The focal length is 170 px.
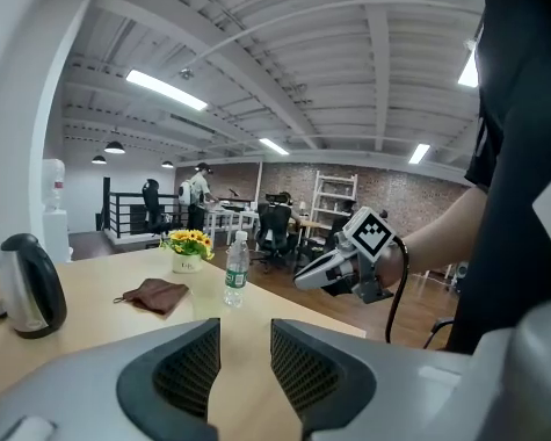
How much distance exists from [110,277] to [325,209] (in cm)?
486.8

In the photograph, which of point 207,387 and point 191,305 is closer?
point 207,387

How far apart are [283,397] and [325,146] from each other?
216.66 inches

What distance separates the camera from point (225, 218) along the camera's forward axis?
4.09 metres

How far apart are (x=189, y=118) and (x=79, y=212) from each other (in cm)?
414.6

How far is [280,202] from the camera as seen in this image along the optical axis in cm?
267.3

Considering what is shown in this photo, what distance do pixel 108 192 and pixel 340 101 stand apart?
505.4 cm

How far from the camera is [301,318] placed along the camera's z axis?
48.9 centimetres

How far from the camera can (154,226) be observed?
213.8 cm

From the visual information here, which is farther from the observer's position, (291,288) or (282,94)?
(282,94)

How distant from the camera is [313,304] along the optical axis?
193.3 centimetres

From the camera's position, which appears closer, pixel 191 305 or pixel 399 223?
pixel 191 305

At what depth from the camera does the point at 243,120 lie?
3.98 metres

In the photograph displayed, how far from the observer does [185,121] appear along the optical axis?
3.46 meters

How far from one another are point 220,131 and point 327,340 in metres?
4.74

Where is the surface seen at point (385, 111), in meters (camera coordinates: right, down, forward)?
(1.764, -1.699, 2.409)

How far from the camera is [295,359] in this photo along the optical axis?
0.07 meters

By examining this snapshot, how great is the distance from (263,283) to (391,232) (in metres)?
2.16

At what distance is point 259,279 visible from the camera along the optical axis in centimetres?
234.6

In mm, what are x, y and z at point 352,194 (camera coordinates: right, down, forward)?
(2011, -697, 4562)

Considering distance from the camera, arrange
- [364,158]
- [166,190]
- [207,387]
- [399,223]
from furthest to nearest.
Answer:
1. [166,190]
2. [364,158]
3. [399,223]
4. [207,387]

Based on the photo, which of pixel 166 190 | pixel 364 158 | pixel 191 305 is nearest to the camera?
pixel 191 305

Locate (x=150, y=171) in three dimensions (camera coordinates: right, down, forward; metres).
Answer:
(-4.087, -1.766, 4.860)
